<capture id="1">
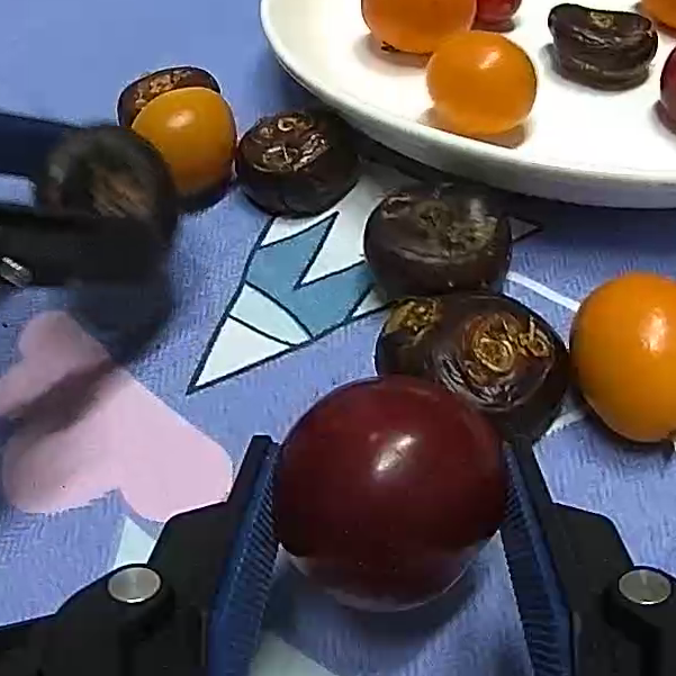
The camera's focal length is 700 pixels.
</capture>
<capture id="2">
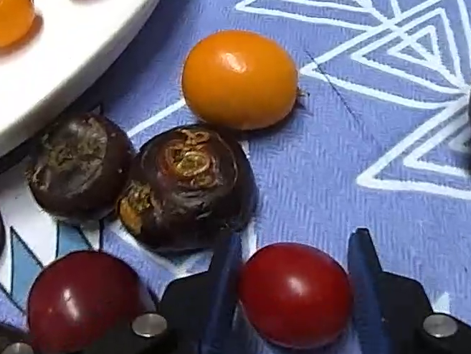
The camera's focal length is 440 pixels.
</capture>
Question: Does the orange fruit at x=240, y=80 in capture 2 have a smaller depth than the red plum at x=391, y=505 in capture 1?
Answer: no

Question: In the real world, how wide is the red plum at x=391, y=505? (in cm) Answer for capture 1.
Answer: around 3.6 cm

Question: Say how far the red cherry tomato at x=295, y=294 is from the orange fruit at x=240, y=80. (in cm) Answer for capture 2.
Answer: around 7.0 cm

